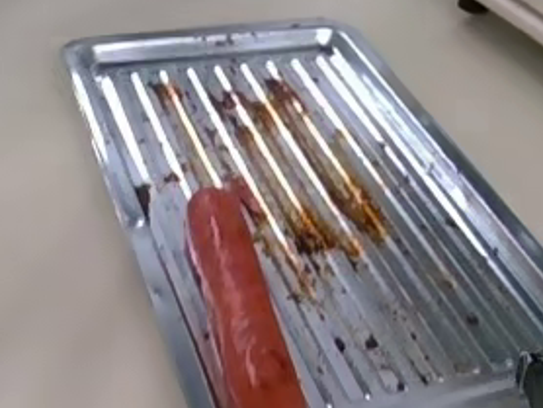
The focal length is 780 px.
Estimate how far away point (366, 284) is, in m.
0.260
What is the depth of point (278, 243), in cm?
27.0
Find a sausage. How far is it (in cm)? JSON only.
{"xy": [258, 371], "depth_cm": 20.7}
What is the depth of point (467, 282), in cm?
26.4
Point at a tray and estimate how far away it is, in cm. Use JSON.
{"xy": [415, 289], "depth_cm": 26.0}
